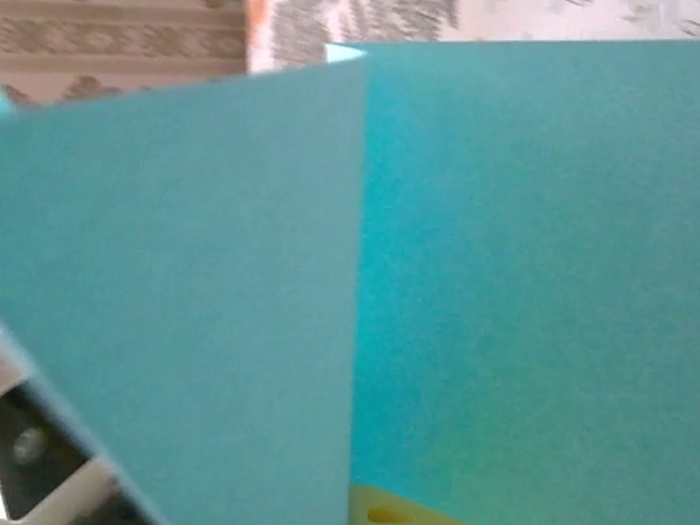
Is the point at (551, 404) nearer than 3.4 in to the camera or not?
nope
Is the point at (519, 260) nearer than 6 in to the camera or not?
yep
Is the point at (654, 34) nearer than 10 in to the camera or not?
yep
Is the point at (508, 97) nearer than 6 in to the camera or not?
yep
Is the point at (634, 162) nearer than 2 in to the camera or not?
nope
